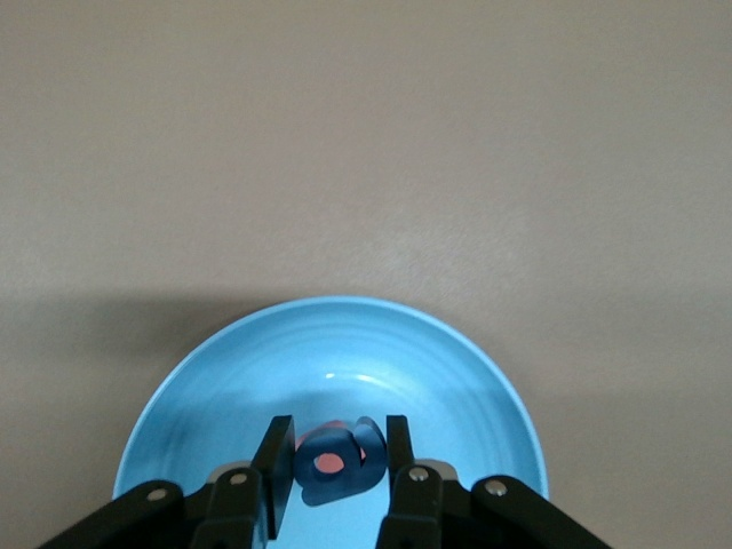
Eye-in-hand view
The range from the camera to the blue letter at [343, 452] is 14.4 cm.
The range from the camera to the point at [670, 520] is 23.9 cm.
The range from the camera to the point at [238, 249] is 22.5 cm.
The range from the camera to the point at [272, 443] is 13.8 cm.
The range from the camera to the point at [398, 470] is 12.2 cm.
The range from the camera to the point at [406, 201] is 23.5 cm.
